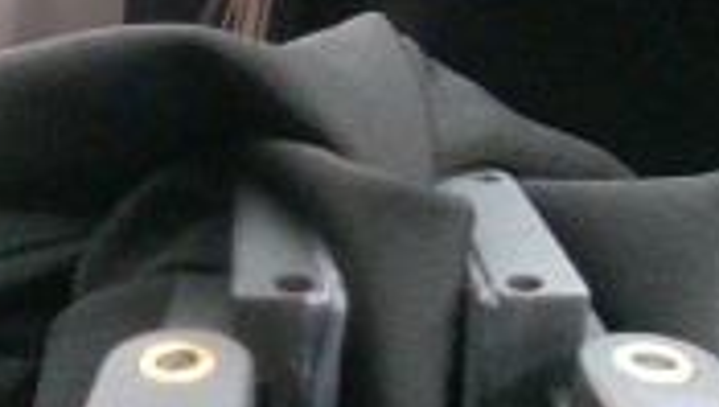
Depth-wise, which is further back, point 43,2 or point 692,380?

Point 43,2.

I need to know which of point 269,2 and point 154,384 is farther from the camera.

Point 269,2.

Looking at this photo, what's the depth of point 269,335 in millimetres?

83 millimeters.

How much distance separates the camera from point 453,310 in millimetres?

90 millimeters.

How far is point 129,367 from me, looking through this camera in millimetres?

75 millimeters.

